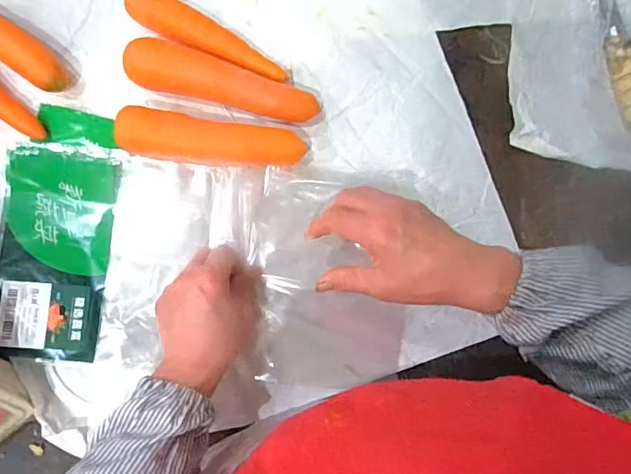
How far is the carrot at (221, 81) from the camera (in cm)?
43.3
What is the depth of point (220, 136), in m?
0.418
